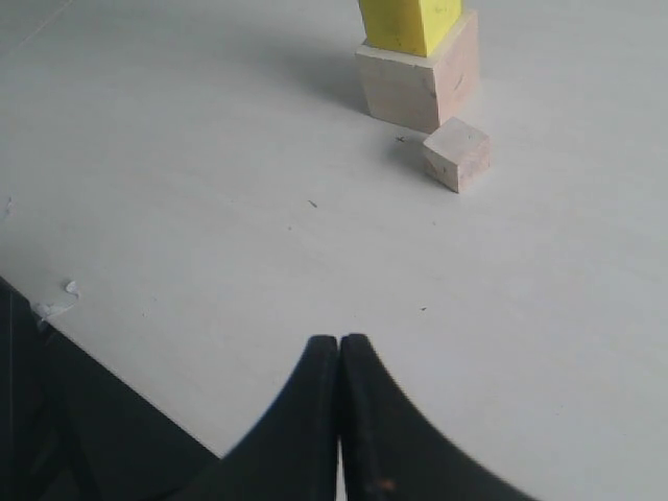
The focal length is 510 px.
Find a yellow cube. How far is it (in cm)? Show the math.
Location: (409, 26)
Edge pixels: (365, 28), (450, 28)
Size in the image = 450 − 365 = 85 px
Real size ≈ 7.1 cm
Distance from the camera = focal length × real size / size in the image = 510 × 7.1 / 85 = 42.6 cm
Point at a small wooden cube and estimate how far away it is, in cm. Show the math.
Location: (457, 148)
Edge pixels: (432, 175), (482, 132)
Size in the image = √((482 − 432)² + (175 − 132)²) = 66 px
Real size ≈ 5.5 cm
Distance from the camera = focal length × real size / size in the image = 510 × 5.5 / 66 = 42.5 cm
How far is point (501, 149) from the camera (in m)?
0.458
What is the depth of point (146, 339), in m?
0.448
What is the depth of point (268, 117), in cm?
56.9
